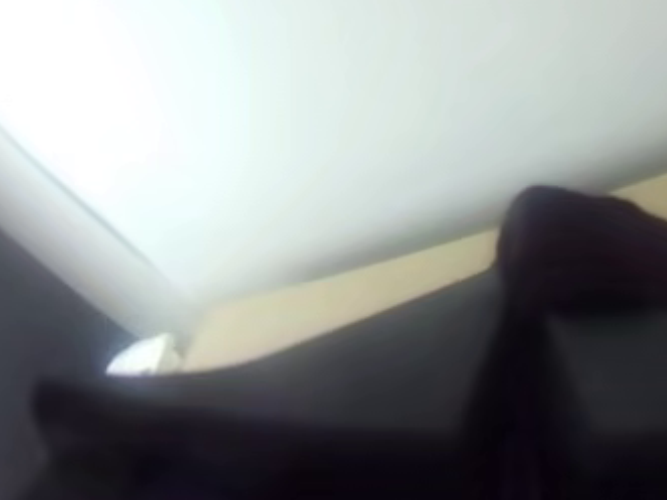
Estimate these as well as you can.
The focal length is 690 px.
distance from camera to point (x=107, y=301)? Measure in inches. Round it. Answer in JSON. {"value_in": 70}
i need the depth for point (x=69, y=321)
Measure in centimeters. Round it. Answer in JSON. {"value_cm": 184}
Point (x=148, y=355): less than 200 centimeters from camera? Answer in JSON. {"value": true}
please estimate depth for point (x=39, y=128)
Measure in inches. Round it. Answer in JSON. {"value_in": 45}
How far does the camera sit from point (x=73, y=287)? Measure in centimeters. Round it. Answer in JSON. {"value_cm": 186}
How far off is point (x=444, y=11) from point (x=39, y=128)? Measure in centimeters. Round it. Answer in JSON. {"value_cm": 86}
